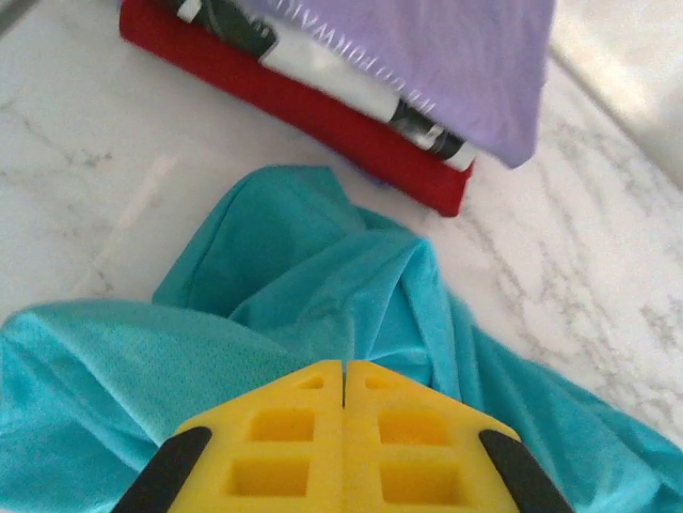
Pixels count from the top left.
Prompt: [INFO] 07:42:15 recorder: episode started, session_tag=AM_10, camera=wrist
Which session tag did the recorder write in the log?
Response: The session tag in the log is AM_10.

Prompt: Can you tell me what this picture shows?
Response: A yellow two-fingered gripper is held over a rumpled teal cloth on a marble-patterned surface, with a stack of folded purple, black-and-white and red fabrics at the top.

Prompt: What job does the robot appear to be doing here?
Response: Handling or folding clothes

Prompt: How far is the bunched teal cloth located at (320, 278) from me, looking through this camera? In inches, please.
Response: 8.1

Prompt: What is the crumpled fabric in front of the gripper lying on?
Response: A white marble-patterned surface

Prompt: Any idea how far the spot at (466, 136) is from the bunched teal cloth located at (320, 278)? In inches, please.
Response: 5.1

